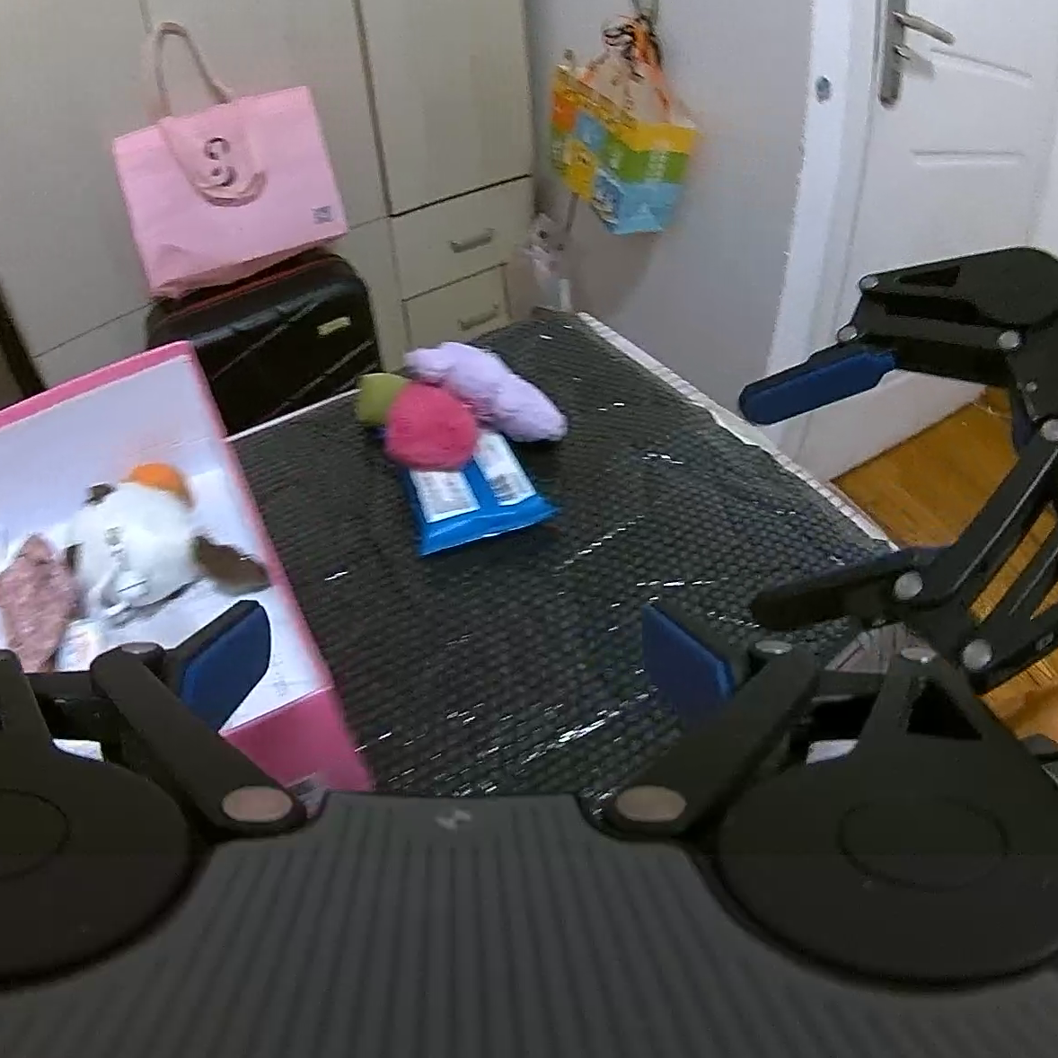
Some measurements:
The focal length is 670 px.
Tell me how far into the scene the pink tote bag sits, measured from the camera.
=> 90.4 centimetres
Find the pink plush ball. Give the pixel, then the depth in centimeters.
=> (430, 430), 41.9 centimetres
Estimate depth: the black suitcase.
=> 96.2 centimetres
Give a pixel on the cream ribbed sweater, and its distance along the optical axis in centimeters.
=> not in view
